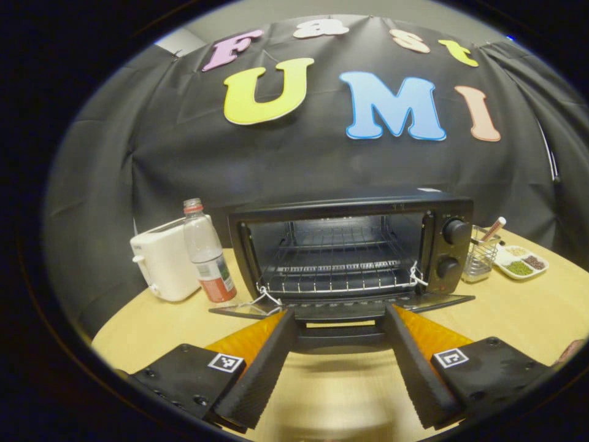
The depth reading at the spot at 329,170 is 0.553 metres.
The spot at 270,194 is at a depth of 0.598 metres.
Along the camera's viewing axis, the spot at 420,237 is 0.222 metres out.
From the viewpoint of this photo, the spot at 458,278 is 0.207 metres away.
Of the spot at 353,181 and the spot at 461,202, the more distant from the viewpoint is the spot at 353,181.
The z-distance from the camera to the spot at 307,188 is 0.577 metres.
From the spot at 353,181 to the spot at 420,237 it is 0.359 metres.
